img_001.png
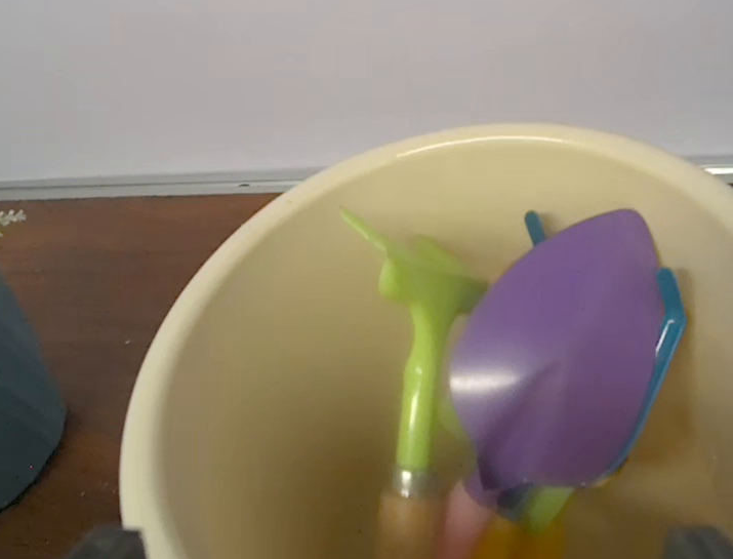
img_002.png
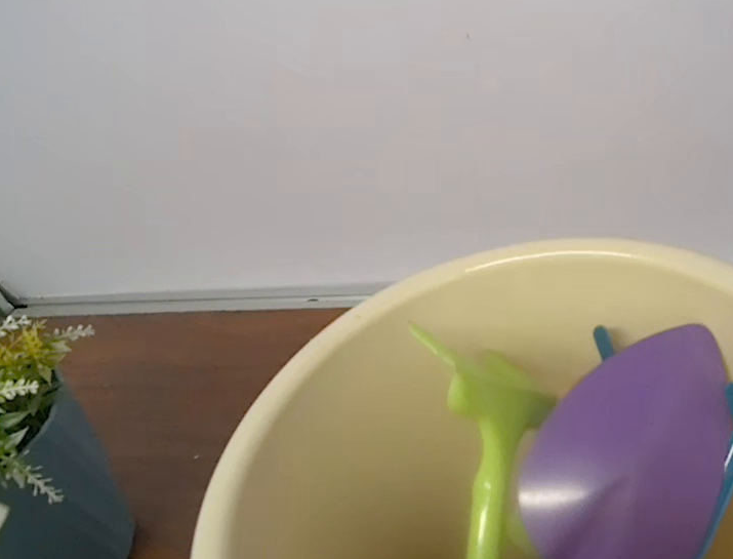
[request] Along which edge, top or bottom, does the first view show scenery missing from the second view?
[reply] Bottom.
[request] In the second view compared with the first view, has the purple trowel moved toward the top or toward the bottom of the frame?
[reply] Toward the bottom.
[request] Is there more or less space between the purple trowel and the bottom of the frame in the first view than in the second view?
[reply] More.
